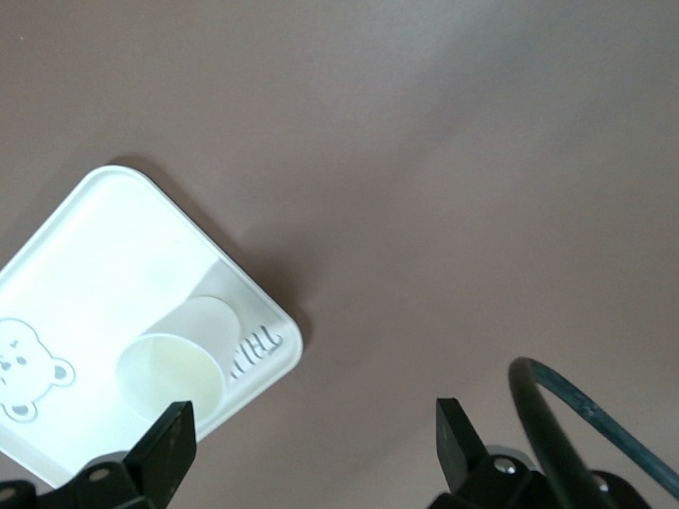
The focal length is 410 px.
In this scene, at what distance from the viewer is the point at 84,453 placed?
1.312 ft

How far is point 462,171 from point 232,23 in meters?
0.192

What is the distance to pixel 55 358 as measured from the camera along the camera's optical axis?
0.363m

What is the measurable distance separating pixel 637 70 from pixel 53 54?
1.336 ft

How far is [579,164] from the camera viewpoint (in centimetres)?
30.2

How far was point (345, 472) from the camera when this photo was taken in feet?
1.325

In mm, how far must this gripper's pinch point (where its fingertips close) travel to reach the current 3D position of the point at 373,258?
180

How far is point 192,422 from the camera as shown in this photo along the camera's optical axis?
0.149 metres

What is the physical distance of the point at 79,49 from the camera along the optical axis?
0.285 meters

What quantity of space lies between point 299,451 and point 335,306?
160 mm

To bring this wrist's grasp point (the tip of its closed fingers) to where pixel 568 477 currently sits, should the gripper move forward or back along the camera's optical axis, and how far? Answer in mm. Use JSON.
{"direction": "back", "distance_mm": 76}

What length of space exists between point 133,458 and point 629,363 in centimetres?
39.5

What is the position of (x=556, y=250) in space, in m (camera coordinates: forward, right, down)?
(0.324, 0.170, -0.004)

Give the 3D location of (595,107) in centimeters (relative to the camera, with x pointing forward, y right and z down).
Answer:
(28.9, 18.1, -10.6)

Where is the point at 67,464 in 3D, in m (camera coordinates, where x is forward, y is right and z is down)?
(0.406, -0.274, 0.208)

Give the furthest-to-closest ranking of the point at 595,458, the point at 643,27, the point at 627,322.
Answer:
the point at 595,458 > the point at 627,322 > the point at 643,27

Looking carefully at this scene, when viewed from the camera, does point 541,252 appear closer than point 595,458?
Yes

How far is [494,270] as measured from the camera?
1.086 feet

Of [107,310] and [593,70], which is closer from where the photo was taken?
[593,70]

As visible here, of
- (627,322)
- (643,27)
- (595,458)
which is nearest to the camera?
(643,27)

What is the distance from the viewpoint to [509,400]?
371mm

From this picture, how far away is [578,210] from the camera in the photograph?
1.028 feet

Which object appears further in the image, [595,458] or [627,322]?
[595,458]

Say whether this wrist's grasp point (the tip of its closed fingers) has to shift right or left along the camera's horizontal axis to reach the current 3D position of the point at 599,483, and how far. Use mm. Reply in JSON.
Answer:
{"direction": "right", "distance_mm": 69}

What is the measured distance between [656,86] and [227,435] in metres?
0.452

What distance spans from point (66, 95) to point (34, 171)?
0.216 ft

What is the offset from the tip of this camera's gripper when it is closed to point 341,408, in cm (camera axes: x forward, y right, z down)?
(21.6, 1.0, 8.2)
